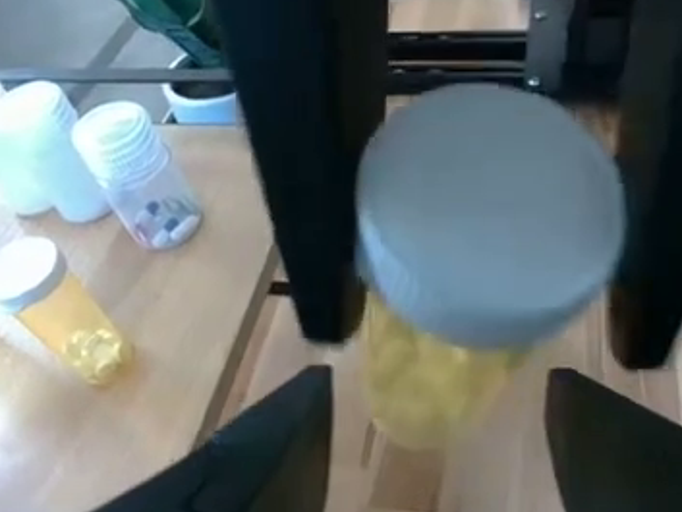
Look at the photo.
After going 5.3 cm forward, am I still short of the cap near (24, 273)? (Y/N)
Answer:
Y
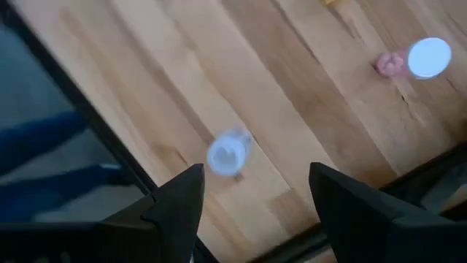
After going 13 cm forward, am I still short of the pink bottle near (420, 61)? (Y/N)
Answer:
N
